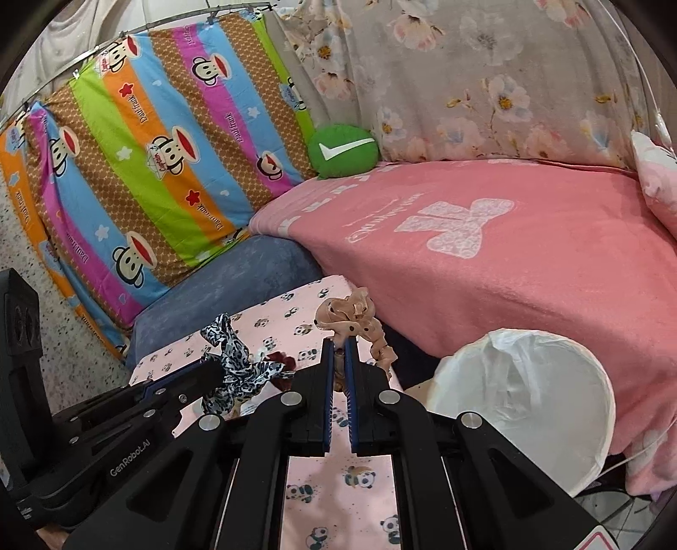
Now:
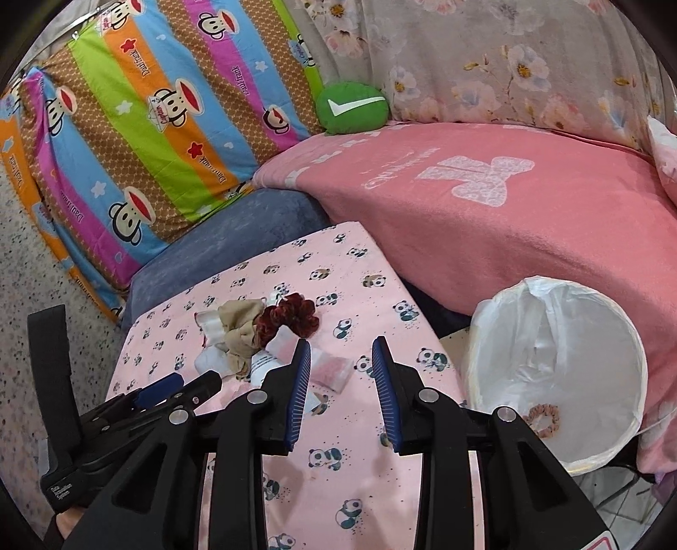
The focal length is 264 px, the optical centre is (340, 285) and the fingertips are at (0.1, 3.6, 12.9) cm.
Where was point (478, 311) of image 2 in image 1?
[440, 367]
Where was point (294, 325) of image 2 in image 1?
[277, 381]
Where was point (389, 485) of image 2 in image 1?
[351, 517]
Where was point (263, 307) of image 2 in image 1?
[251, 362]
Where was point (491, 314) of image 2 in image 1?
[451, 370]
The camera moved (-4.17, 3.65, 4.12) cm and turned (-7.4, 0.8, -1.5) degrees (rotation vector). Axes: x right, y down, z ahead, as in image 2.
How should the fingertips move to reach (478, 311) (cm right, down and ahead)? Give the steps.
In image 1: (440, 367)
Lens distortion: too large to triangulate
Depth ≈ 27.5 cm
Right of the camera ≈ 16.1 cm
Down from the camera ≈ 3.0 cm
Offset = (right, down, depth) - fingertips = (16.1, 3.0, 27.5) - (0.1, 3.6, 12.9) = (16.0, -0.6, 14.6) cm
If I closed now, would that point be between the fingertips? no
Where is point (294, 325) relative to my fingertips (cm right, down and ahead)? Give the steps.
In image 1: (277, 381)
Lens distortion: too large to triangulate
Depth ≈ 32.5 cm
Right of the camera ≈ -5.7 cm
Down from the camera ≈ 5.1 cm
Offset = (right, down, depth) - fingertips = (-5.7, 5.1, 32.5) - (0.1, 3.6, 12.9) = (-5.8, 1.5, 19.6) cm
If I closed now, would that point be between the fingertips? no
